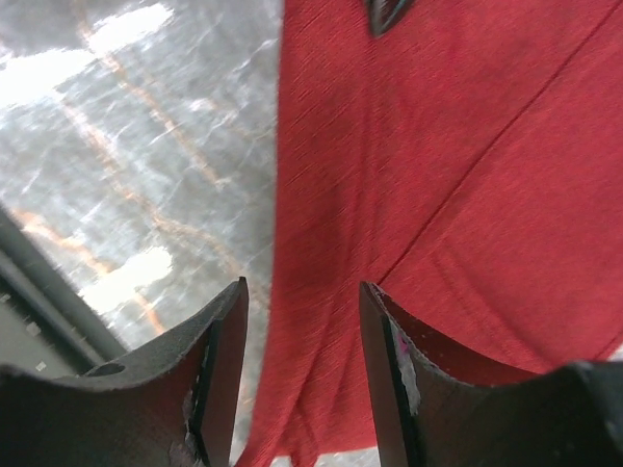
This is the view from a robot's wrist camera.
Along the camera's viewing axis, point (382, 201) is 18.9 centimeters out.
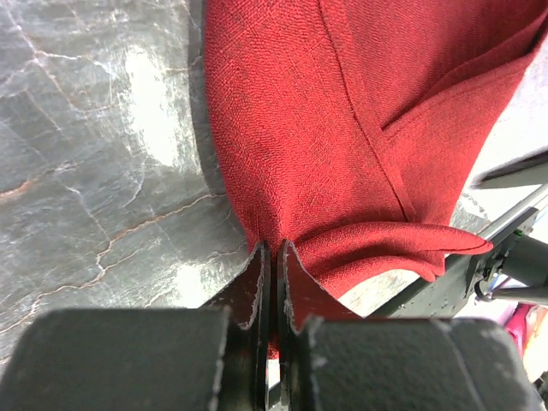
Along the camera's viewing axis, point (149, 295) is 14.2 centimeters out.
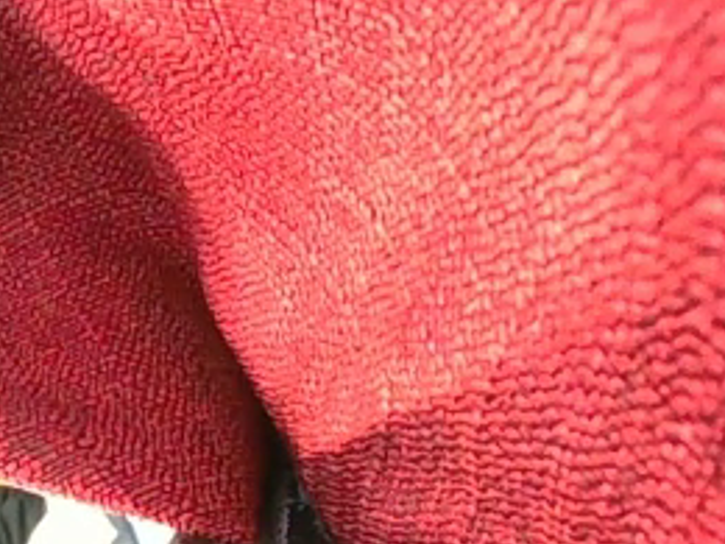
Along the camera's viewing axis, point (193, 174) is 11.6 centimeters out.
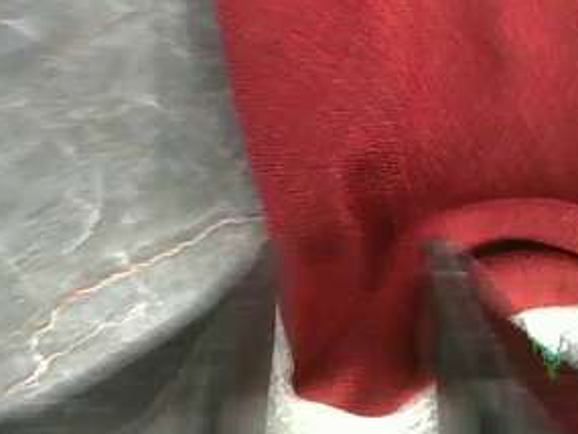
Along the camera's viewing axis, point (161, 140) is 16.6 centimeters out.
